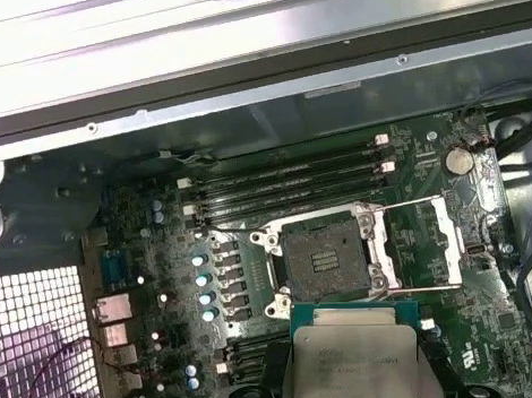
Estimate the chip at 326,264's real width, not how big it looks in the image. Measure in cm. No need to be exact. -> 6 cm
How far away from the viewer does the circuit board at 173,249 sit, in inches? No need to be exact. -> 13 in
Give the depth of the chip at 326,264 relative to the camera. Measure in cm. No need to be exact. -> 33 cm
